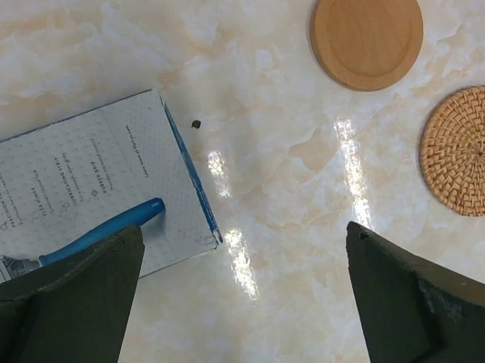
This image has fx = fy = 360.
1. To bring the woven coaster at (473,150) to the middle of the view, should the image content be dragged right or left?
Left
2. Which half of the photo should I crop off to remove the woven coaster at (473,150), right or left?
Right
